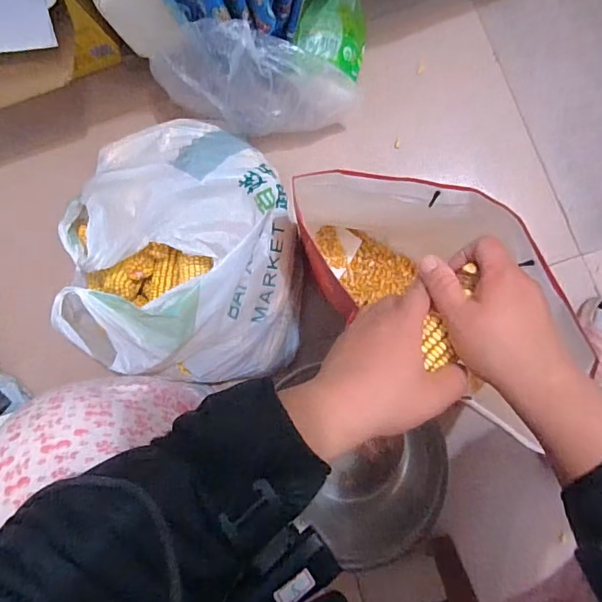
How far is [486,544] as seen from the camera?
2.477 ft

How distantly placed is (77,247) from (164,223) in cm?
20.3

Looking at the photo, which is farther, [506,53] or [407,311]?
[506,53]

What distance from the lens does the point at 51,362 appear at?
0.885 metres

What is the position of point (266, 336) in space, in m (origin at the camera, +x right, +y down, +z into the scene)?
(-0.051, 0.049, 0.705)

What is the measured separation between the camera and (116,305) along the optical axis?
605mm

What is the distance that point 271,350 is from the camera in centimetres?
73.1

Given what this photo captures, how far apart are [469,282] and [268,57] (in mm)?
435

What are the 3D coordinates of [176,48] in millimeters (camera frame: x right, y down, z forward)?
(-173, -350, 618)

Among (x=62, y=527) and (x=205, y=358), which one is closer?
(x=62, y=527)

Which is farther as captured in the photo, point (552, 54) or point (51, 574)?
point (552, 54)

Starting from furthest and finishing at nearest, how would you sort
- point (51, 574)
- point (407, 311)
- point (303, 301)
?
1. point (303, 301)
2. point (407, 311)
3. point (51, 574)

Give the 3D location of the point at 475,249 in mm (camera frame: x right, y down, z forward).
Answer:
(137, -43, 380)

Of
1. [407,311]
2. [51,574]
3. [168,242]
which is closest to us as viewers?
[51,574]

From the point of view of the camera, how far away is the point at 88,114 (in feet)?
2.788

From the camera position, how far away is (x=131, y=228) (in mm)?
639

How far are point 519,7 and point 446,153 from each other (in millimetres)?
288

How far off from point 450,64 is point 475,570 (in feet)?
2.612

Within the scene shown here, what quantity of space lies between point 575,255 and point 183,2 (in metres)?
0.695

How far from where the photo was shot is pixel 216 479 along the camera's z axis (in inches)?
11.51

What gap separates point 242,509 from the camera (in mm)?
289

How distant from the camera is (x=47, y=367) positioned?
2.904 ft

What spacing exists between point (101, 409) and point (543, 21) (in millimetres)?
895
